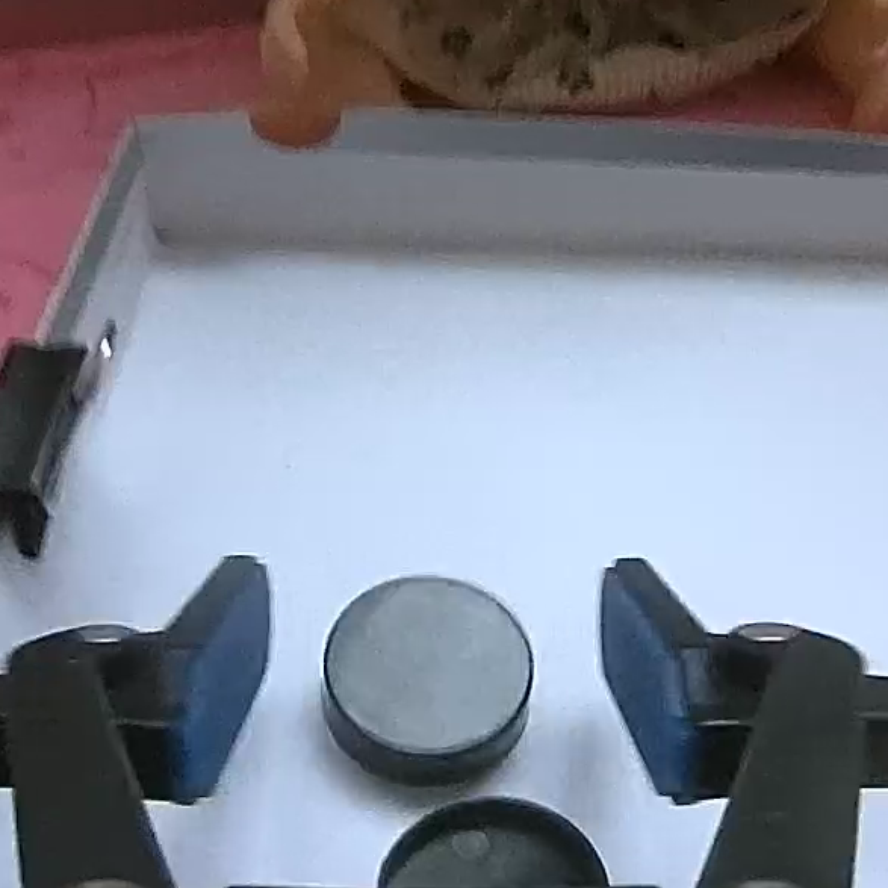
Input: Suppose a tracker confused the two and placed the black binder clip at the black disc's location. In the image, is its error toward the left or right?
Output: right
Input: Taking x to grow rightward, would the offset dx = x_centre - x_object for the black binder clip be positive or negative?
Output: positive
